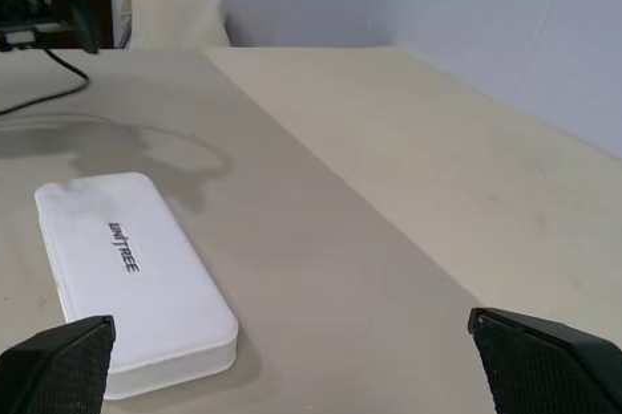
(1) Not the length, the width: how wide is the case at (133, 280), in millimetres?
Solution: Around 85 mm, I'd say.
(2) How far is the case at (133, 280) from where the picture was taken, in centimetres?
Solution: Approximately 29.1 cm.
